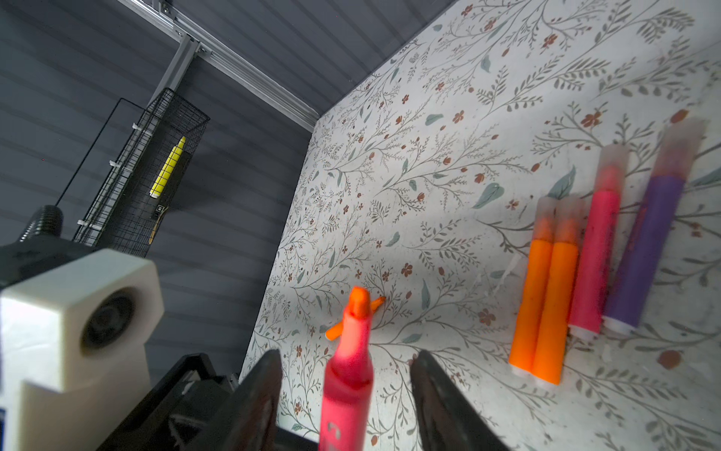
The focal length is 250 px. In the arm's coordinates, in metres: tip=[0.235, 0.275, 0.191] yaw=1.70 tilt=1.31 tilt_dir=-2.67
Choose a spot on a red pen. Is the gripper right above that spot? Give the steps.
Red pen: at (345, 402)
Where the gripper would land: (350, 365)
Offset right in the picture ≈ -0.007 m
Offset up in the picture ≈ -0.010 m
Picture right, in the arm's axes = (cos(yaw), sin(yaw)) = (cos(1.70), sin(1.70)) = (-0.129, 0.992)
Picture up, in the arm's axes = (-sin(yaw), cos(yaw)) = (-0.992, -0.129)
Move = offset right × picture right + offset up × picture up = -0.007 × (-0.129, 0.992) + (-0.010) × (-0.992, -0.129) = (0.011, -0.006) m
Goal = tip + move = (0.235, 0.275) + (0.011, -0.006) = (0.246, 0.269) m
Distance to move = √(0.011² + (-0.006)²) = 0.013 m
Lined up (within 0.02 m)? 0.013 < 0.02, so yes
